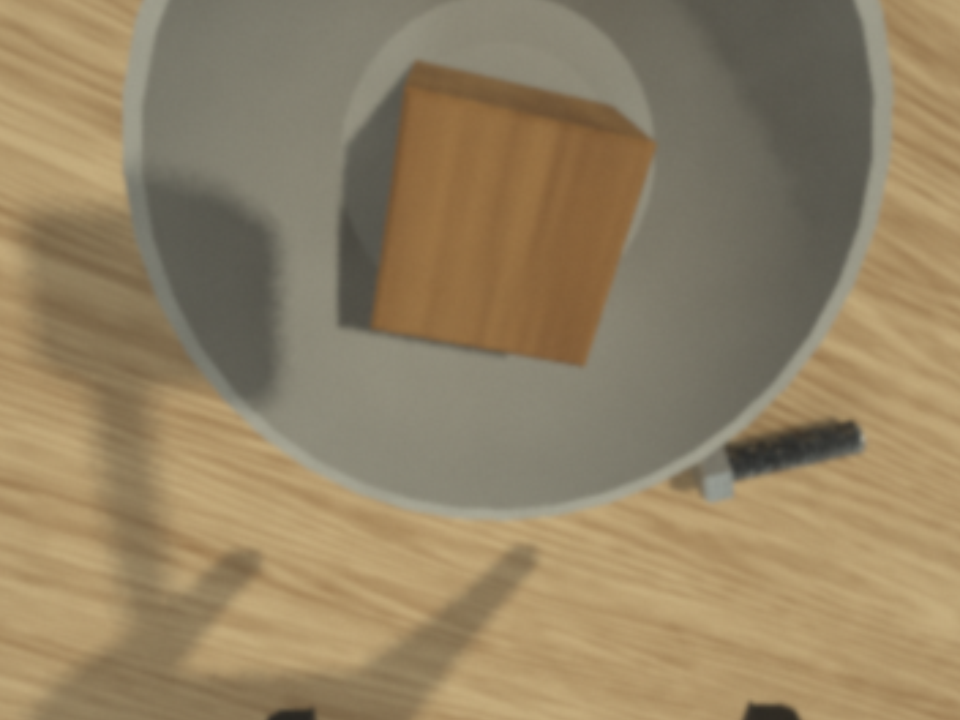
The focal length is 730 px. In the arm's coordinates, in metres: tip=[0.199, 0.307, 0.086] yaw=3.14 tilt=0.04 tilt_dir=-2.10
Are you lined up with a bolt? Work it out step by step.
Bolt: pixel (775, 456)
Spot straight below the gripper: (501, 442)
Offset right in the picture ≈ 0.072 m
Offset up in the picture ≈ 0.001 m
Picture right, in the arm's axes = (cos(yaw), sin(yaw)) = (cos(3.14), sin(3.14)) = (-1.000, 0.002)
Picture up, in the arm's axes = (-sin(yaw), cos(yaw)) = (-0.002, -1.000)
Move = offset right · picture right + offset up · picture up = 0.072 · (-1.000, 0.002) + 0.001 · (-0.002, -1.000) = (-0.072, -0.001) m
New position = tip + move = (0.199, 0.307) + (-0.072, -0.001) = (0.127, 0.306) m
Distance to move = √((-0.072)² + (-0.001)²) = 0.072 m
Lined up (within 0.02 m)? 0.072 ≥ 0.02, so no
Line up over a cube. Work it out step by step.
Cube: pixel (505, 214)
Spot straight below the gripper: (501, 442)
Offset right in the picture ≈ -0.003 m
Offset up in the picture ≈ 0.076 m
Picture right, in the arm's axes = (cos(yaw), sin(yaw)) = (cos(3.14), sin(3.14)) = (-1.000, 0.002)
Picture up, in the arm's axes = (-sin(yaw), cos(yaw)) = (-0.002, -1.000)
Move = offset right · picture right + offset up · picture up = -0.003 · (-1.000, 0.002) + 0.076 · (-0.002, -1.000) = (0.003, -0.076) m
New position = tip + move = (0.199, 0.307) + (0.003, -0.076) = (0.202, 0.231) m
Distance to move = √(0.003² + (-0.076)²) = 0.076 m
Already lined up (within 0.02 m)? 0.076 ≥ 0.02, so no
